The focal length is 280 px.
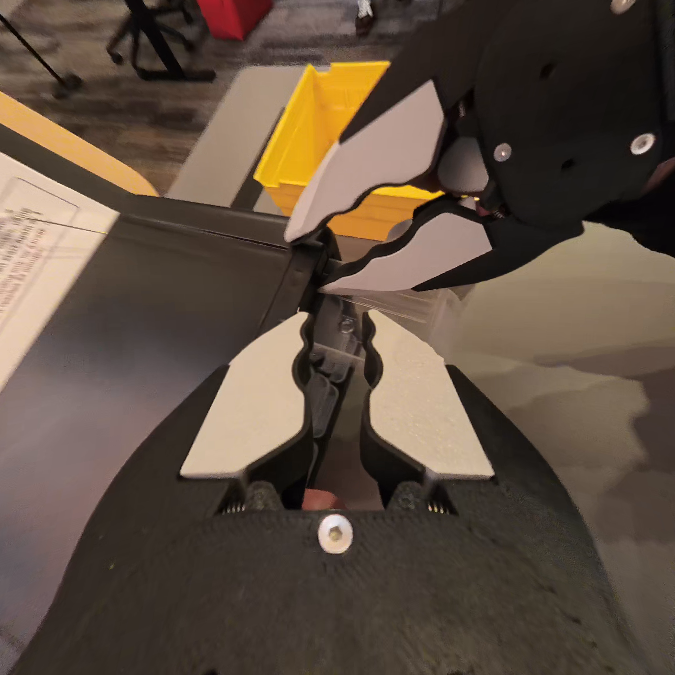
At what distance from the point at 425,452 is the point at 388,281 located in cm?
9.8

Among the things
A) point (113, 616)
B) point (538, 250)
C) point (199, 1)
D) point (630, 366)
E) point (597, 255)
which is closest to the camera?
point (113, 616)

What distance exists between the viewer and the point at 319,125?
45.1 cm

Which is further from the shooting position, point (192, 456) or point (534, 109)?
point (534, 109)

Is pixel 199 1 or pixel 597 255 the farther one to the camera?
pixel 199 1

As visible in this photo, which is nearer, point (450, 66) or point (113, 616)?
point (113, 616)

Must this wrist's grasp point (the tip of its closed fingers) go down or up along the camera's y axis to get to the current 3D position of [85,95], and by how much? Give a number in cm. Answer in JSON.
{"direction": "up", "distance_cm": 177.3}

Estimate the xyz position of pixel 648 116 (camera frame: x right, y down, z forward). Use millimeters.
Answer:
(100, -71, 91)

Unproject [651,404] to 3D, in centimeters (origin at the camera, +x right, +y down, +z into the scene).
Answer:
(31.6, 6.7, 28.5)

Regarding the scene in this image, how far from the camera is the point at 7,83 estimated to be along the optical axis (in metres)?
2.38

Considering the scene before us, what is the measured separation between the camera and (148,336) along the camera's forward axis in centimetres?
16.1

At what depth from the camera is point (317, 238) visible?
0.536 ft

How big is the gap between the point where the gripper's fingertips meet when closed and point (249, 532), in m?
0.10

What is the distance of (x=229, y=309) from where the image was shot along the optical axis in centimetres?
15.7

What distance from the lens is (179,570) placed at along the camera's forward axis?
0.04m

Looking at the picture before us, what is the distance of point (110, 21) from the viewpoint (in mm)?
2423

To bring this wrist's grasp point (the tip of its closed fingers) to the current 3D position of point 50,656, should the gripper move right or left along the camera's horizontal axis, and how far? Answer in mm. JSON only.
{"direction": "left", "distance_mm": 41}

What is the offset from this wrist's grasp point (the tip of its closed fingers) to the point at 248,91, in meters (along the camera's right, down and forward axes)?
(-0.184, -0.493, 0.438)

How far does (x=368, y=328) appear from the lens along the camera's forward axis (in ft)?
0.38

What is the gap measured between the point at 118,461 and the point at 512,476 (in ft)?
0.55

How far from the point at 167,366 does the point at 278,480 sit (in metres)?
0.11

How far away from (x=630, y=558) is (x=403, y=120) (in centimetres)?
39.2

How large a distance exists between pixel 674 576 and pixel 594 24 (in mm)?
398

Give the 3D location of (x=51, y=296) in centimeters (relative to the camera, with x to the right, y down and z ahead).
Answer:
(-22.5, -3.2, 22.3)

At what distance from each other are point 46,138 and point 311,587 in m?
0.36

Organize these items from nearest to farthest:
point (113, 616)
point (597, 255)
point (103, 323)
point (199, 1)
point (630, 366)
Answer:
point (113, 616) → point (103, 323) → point (630, 366) → point (597, 255) → point (199, 1)

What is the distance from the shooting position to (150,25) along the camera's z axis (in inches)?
66.11
